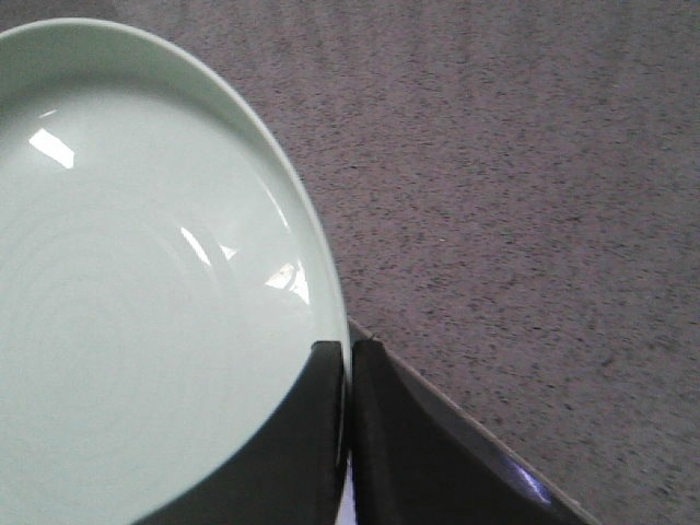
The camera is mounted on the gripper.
- Less than 20 inches from the camera: is that where pixel <418, 186> is? Reply YES or NO.
= YES
- Quick check: how far is pixel <499, 289> from pixel <190, 399> (inches)? Just the number.
= 8.0
- Which is nearer in depth, pixel <190, 399> or pixel <539, 283>?
= pixel <190, 399>
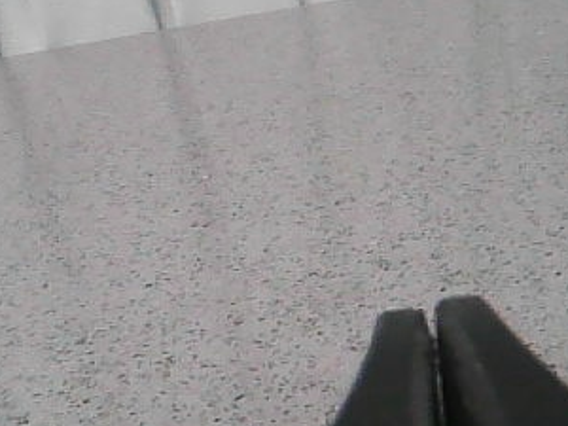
- Less than 24 inches from the camera: is that where pixel <519, 159> is? Reply YES or NO.
= YES
- Quick check: how far is pixel <50, 188> from pixel <519, 159> (inches)? Just the number.
= 9.3
- Which is nearer in depth, pixel <44, 63> or pixel <93, 415>?
= pixel <93, 415>
